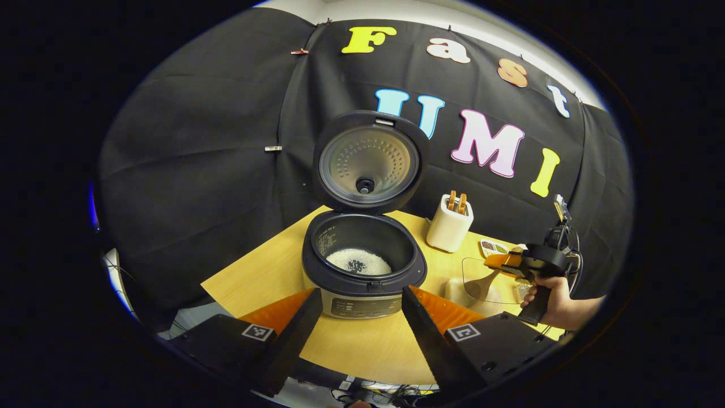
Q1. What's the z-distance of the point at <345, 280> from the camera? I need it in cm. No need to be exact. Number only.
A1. 25

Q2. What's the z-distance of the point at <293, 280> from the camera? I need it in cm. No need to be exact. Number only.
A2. 38

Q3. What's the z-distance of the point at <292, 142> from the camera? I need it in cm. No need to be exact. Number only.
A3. 91

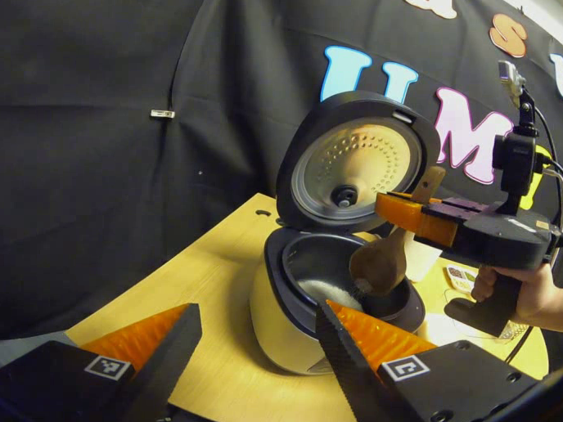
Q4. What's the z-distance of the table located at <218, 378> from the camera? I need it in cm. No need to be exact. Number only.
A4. 28

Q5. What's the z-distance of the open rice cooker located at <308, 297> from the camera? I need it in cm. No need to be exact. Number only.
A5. 29

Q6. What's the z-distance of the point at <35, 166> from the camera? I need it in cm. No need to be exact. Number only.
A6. 41

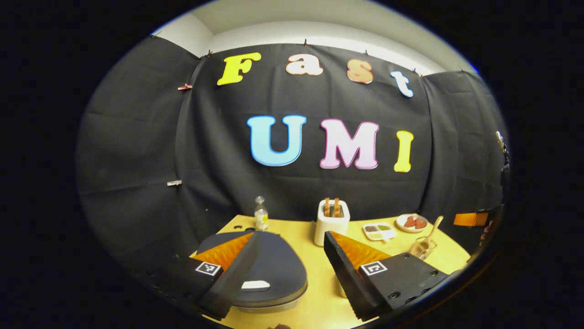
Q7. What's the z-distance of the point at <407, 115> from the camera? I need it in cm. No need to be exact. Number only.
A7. 71

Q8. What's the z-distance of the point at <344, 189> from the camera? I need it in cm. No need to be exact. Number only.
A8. 81

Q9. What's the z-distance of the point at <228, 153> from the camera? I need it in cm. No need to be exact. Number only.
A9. 81

